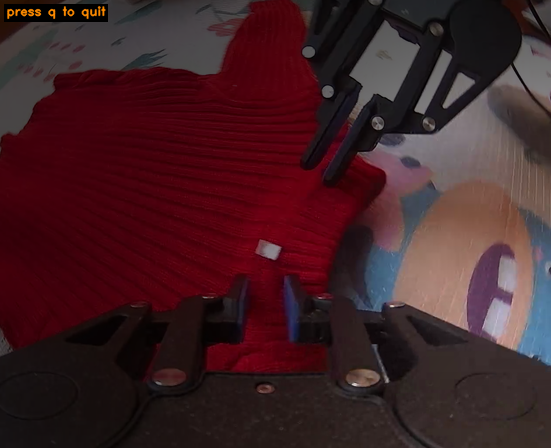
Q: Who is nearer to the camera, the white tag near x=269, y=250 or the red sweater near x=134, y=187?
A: the white tag
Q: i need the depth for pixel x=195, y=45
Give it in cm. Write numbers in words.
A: thirty-six centimetres
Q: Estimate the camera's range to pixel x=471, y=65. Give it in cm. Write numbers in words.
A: thirteen centimetres
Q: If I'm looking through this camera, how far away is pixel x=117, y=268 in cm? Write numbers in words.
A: eighteen centimetres
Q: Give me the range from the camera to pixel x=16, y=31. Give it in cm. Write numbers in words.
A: sixty-two centimetres
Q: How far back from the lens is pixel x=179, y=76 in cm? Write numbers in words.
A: twenty-eight centimetres
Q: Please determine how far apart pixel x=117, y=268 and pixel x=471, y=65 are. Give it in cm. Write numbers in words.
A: twenty-three centimetres
